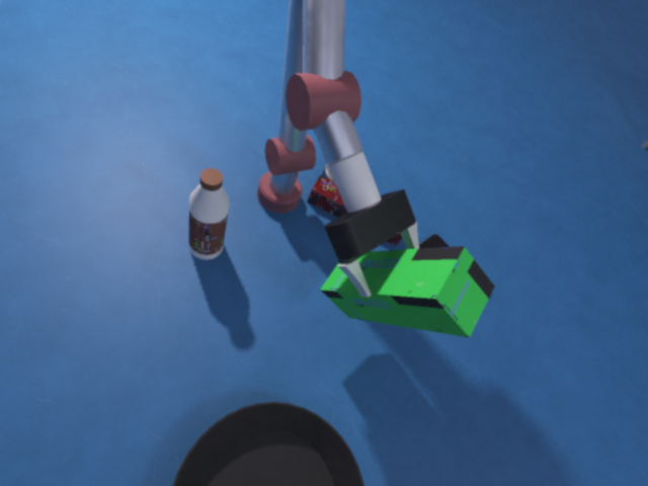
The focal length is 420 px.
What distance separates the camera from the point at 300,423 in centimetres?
58.1

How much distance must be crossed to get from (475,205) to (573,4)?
4.896 ft

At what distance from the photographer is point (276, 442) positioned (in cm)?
57.8

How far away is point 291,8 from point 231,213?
0.353 meters

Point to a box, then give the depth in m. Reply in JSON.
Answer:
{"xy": [416, 290], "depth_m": 0.453}

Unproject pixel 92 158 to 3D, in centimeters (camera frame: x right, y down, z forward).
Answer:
(-41.1, -15.0, 74.9)

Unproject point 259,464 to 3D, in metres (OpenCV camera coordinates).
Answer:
(-0.085, 0.293, 0.559)

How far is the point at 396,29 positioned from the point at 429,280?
3.603ft

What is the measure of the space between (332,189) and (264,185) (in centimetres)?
13.0

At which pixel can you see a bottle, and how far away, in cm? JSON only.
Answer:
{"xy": [208, 216], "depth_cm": 60.3}

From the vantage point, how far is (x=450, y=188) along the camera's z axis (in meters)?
0.964

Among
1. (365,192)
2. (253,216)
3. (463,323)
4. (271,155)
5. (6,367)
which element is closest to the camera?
(463,323)

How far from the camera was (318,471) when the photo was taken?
0.573 m

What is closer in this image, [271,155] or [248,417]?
[248,417]

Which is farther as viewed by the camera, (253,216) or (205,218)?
(253,216)

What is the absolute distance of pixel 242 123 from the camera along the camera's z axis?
2.944 ft

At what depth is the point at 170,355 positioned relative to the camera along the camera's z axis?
0.605 m

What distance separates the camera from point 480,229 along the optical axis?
0.920 m

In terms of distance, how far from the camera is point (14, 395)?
53.0 cm
